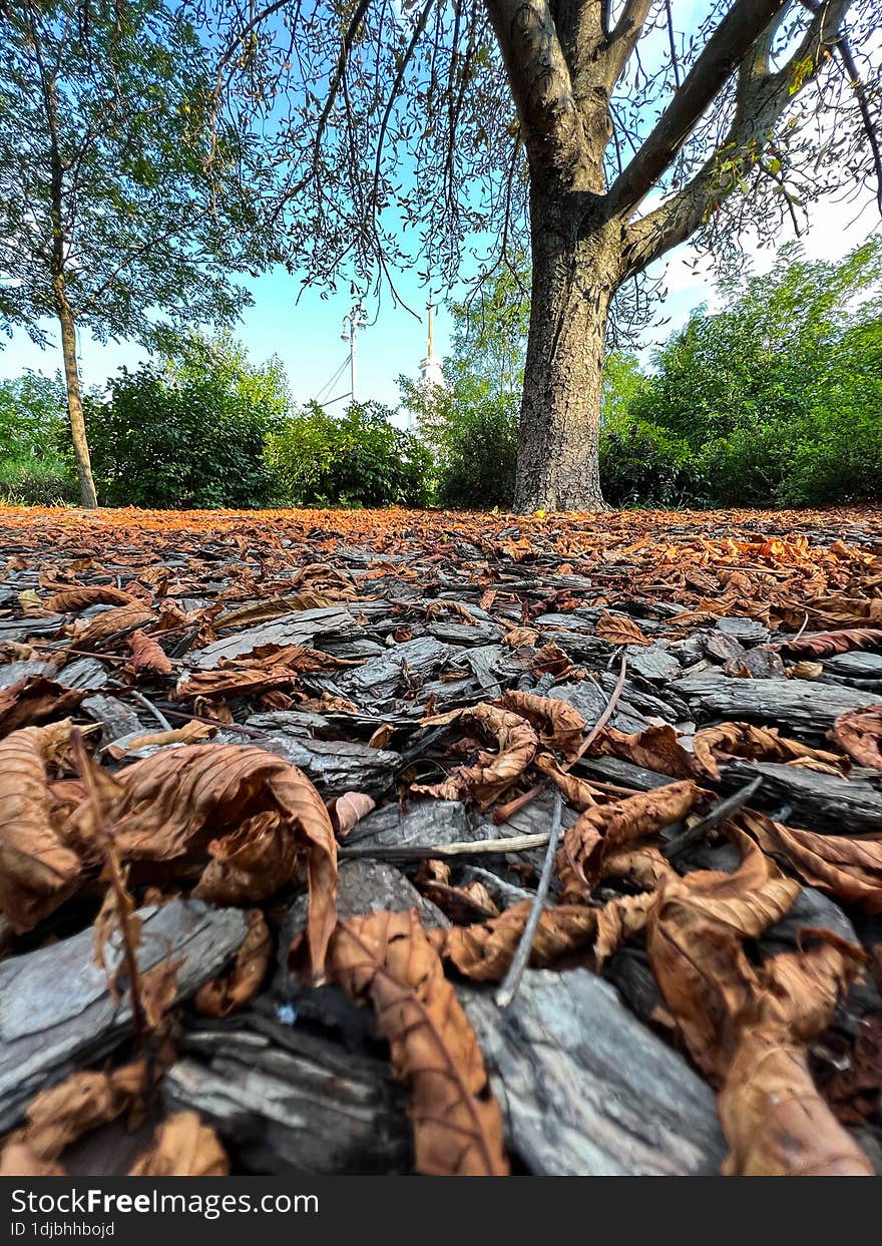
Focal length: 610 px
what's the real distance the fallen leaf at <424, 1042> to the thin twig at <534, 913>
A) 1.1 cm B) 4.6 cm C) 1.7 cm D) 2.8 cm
B) 4.6 cm
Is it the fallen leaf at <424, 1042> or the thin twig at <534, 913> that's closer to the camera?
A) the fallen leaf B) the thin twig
A) the fallen leaf
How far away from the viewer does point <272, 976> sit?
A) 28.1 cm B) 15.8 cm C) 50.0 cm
B) 15.8 cm
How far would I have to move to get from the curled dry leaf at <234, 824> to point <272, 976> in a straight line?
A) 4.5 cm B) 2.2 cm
A) 4.5 cm
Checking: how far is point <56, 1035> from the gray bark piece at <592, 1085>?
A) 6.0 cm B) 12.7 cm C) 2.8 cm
B) 12.7 cm
